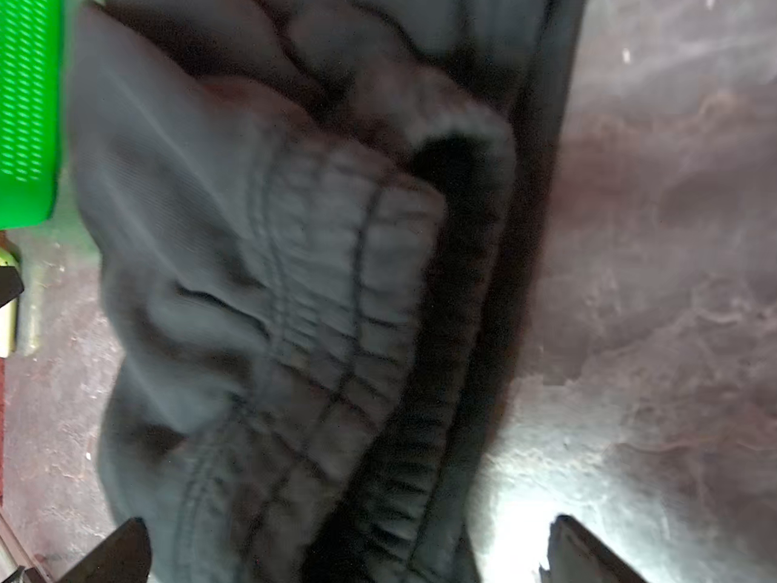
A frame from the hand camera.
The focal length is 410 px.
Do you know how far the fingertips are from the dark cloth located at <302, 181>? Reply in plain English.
From the end effector fingertips to the dark cloth it is 80 millimeters.
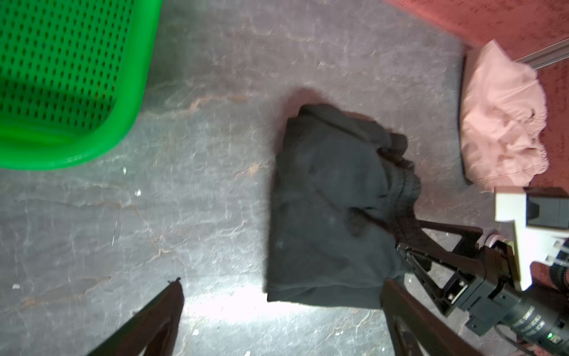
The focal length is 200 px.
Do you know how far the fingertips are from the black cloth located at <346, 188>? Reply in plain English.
From the end effector fingertips to the black cloth it is 202 millimeters.
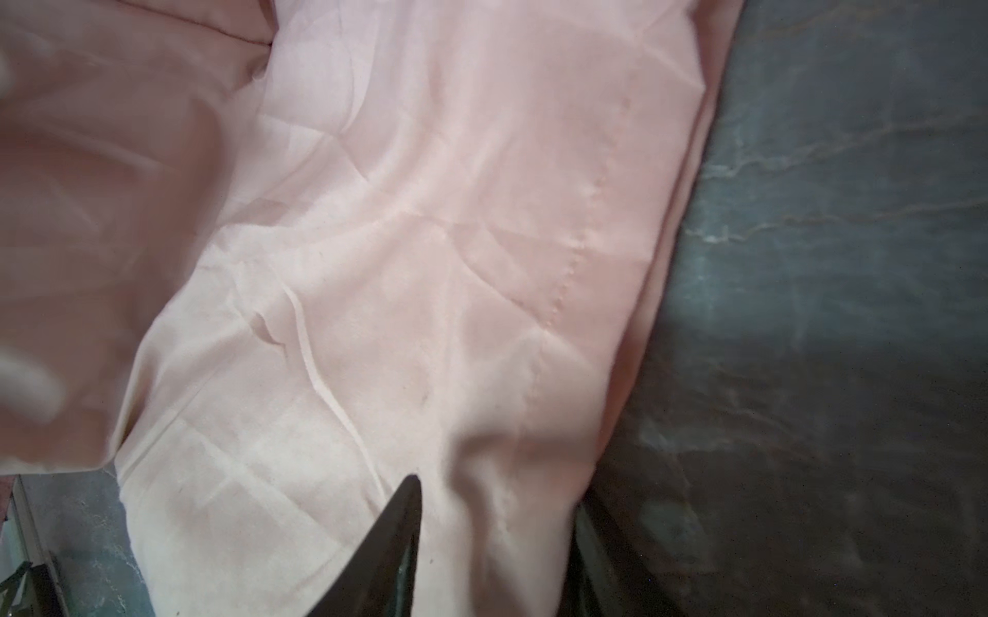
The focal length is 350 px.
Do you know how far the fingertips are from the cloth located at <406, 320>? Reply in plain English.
From the end effector fingertips to the cloth located at <406, 320> it is 57 millimeters.
